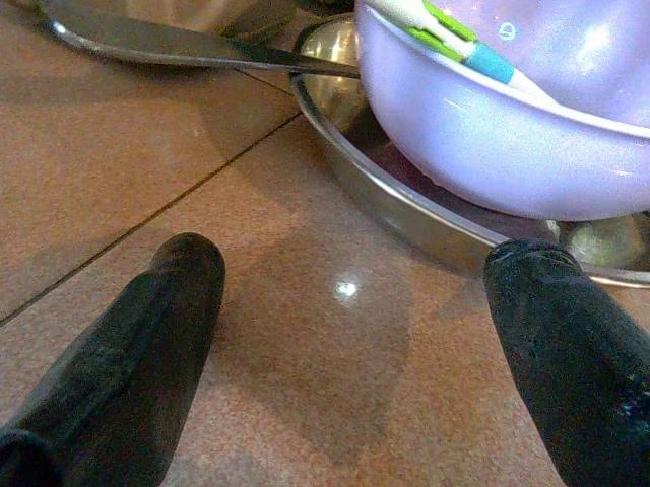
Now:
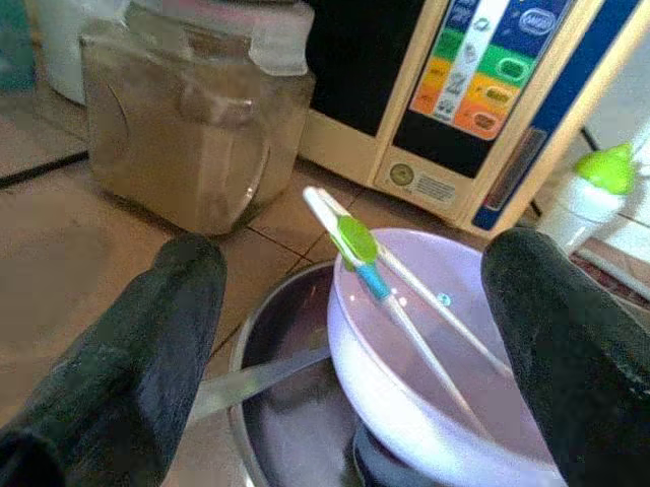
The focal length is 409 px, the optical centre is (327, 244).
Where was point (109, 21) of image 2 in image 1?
out of view
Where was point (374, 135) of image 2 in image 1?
out of view
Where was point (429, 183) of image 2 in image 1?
out of view
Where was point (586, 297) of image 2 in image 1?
on the gripper
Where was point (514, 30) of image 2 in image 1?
out of view
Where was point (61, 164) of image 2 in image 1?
out of view
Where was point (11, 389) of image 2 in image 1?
out of view
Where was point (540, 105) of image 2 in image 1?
out of view
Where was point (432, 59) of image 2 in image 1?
out of view
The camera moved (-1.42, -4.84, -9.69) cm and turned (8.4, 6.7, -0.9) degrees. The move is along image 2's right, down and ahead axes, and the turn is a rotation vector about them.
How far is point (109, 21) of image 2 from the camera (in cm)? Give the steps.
Same point in image 1: out of view, so can't triangulate
Depth: about 20.3 cm
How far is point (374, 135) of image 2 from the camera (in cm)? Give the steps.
Same point in image 1: out of view, so can't triangulate
Depth: about 32.9 cm
